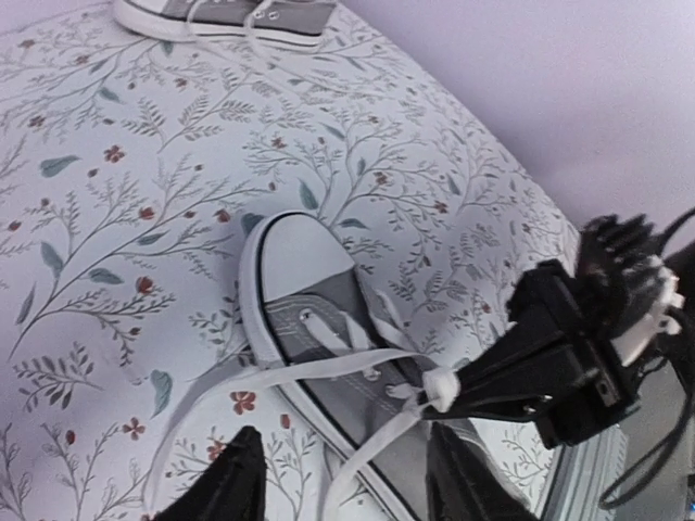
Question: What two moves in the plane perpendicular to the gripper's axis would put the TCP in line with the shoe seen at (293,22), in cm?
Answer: 6.0 to the left, 17.2 up

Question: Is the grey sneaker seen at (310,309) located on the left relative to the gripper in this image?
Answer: yes

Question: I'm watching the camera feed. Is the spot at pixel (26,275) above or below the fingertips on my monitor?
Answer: above

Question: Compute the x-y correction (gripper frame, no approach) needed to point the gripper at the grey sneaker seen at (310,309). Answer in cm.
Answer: 2.0 to the left, 3.0 down

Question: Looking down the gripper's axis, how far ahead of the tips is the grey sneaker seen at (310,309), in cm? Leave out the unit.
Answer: 11.1

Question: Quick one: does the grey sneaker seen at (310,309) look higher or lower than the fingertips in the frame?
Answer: higher

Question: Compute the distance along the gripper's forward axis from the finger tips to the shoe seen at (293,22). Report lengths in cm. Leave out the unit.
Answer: 38.2

